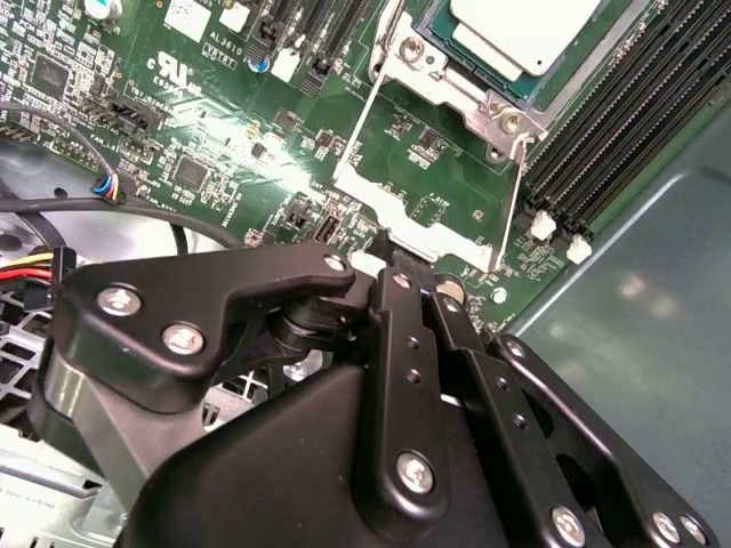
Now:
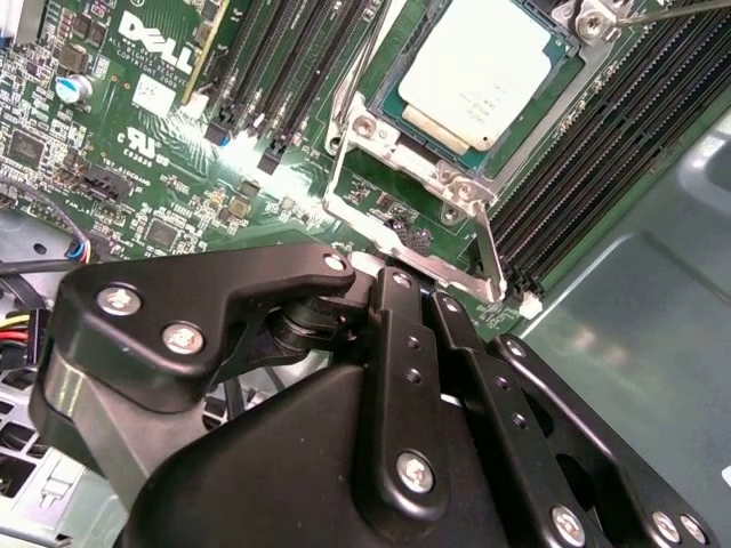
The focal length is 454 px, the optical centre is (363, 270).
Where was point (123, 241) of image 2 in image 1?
[150, 181]
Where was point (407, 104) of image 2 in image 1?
[458, 22]
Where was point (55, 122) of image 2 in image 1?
[81, 46]
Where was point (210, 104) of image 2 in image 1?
[250, 19]
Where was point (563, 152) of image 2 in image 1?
[620, 79]
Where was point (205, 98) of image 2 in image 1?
[245, 11]
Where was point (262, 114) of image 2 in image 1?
[303, 35]
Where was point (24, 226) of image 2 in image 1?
[45, 167]
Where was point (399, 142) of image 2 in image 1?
[448, 66]
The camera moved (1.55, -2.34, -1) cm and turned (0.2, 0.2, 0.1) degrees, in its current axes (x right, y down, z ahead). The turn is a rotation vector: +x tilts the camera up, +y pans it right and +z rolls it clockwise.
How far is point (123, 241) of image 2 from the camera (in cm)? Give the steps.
In image 1: (150, 181)
Lens distortion: small
Without the rotation = (150, 181) rotated by (-0.2, -0.2, -0.1) degrees = (148, 183)
Parallax in y = 183 - 241 = -58 px
Pixels from centre = 183 - 270 = -87 px
Depth = (focal length * move down - pixels from centre * move ahead) / parallax = (454 * (-2.34) - (-87) * (-1)) / (-58) = (-1062.36 - 87) / (-58) = -1149.36 / (-58) = 19.8 cm
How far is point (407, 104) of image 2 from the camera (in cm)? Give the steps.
In image 1: (458, 22)
Lens distortion: small
Without the rotation = (458, 22) rotated by (-0.2, -0.2, -0.1) degrees = (456, 24)
Parallax in y = 24 - 104 = -80 px
Pixels from centre = 24 - 270 = -246 px
Depth = (focal length * move down - pixels from centre * move ahead) / parallax = (454 * (-2.34) - (-246) * (-1)) / (-80) = (-1062.36 - 246) / (-80) = -1308.36 / (-80) = 16.4 cm
